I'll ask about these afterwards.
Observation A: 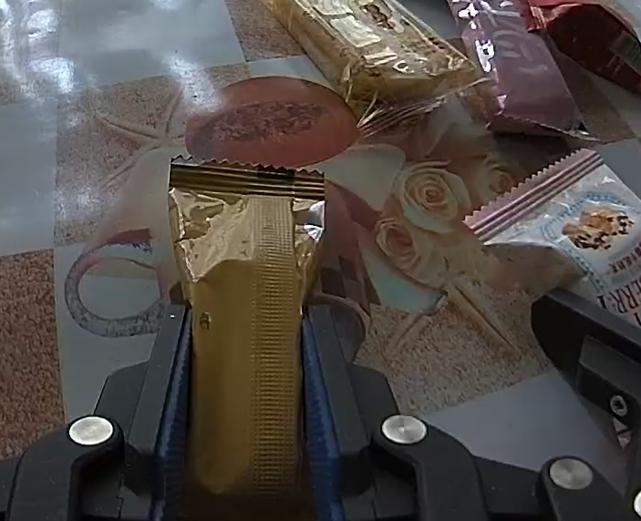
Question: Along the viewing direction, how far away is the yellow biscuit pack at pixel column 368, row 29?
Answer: 164 millimetres

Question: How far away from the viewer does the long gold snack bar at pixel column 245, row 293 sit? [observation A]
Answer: 111 millimetres

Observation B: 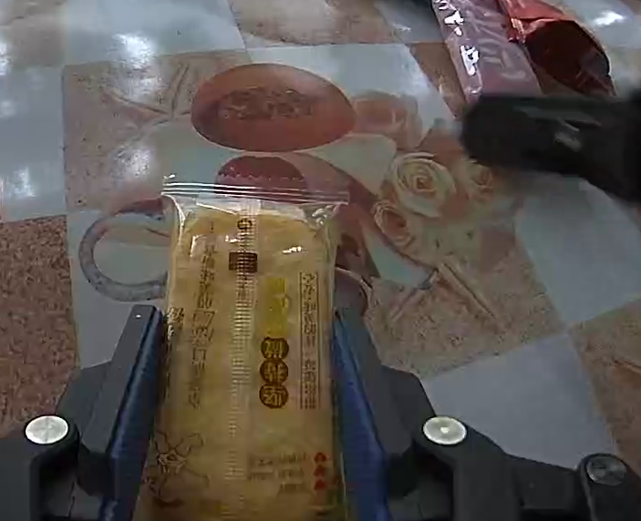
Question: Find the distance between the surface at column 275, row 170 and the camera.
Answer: 153 millimetres

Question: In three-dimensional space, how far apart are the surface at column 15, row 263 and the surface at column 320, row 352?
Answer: 74 millimetres

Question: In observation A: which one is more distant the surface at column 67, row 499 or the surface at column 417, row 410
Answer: The surface at column 417, row 410

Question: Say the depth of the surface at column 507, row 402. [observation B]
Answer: 133 millimetres

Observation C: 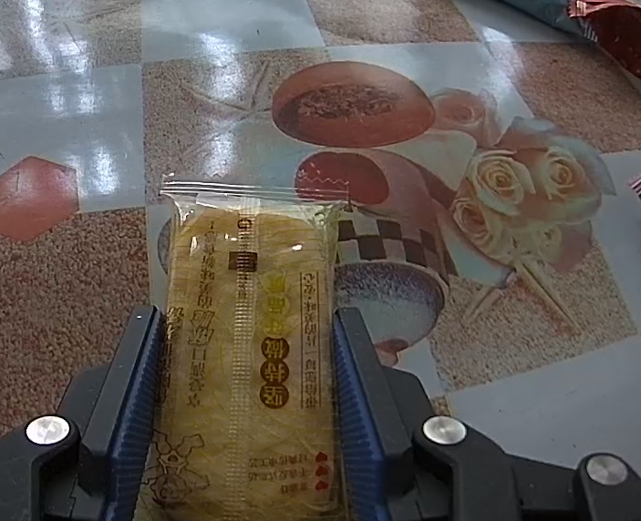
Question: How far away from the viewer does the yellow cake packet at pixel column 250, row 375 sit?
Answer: 104 millimetres

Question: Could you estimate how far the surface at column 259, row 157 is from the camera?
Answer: 150 millimetres

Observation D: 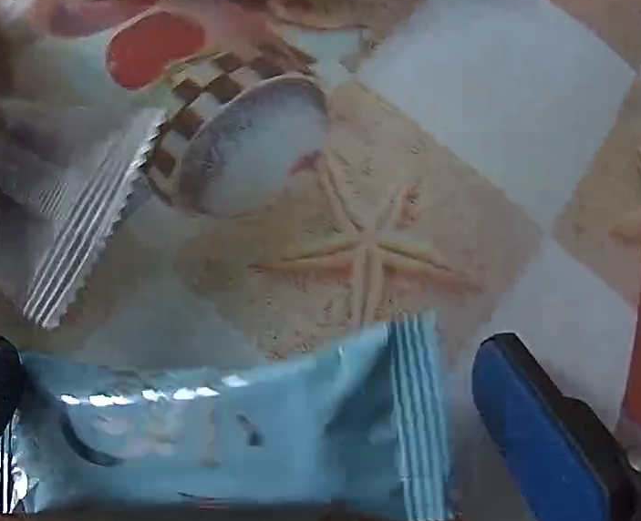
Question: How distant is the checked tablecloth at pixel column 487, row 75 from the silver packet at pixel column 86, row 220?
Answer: 93 millimetres

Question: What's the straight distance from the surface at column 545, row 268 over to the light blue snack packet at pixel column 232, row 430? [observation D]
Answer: 69 millimetres

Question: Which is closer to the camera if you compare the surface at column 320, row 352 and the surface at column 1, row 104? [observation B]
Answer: The surface at column 320, row 352

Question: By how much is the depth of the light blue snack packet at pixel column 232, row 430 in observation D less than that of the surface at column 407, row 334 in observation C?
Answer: 38 millimetres

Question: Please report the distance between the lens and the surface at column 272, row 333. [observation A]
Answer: 107 millimetres

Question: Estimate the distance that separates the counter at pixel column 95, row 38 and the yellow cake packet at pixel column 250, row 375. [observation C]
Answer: 134 millimetres

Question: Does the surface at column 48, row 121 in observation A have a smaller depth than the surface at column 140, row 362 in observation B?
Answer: Nope

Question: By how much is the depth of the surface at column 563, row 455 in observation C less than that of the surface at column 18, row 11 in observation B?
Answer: 48 millimetres

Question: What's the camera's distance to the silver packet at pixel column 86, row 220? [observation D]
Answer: 103 millimetres

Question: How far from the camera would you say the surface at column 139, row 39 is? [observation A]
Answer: 173 millimetres

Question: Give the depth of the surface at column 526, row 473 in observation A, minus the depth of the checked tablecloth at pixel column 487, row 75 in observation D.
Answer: -43 millimetres

